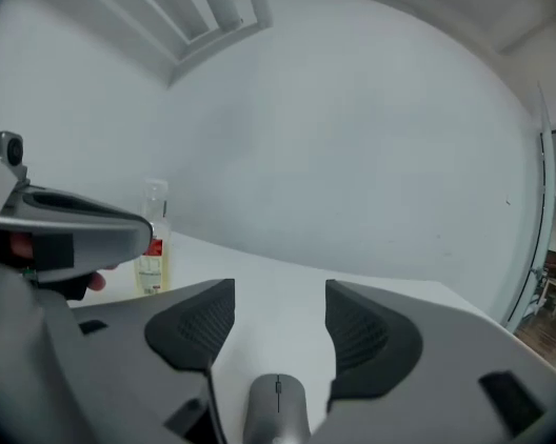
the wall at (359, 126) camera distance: 58.1 cm
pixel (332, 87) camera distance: 55.7 cm
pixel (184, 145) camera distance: 68.9 cm
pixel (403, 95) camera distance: 51.4 cm
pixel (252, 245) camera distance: 73.1 cm
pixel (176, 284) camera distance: 32.6 cm
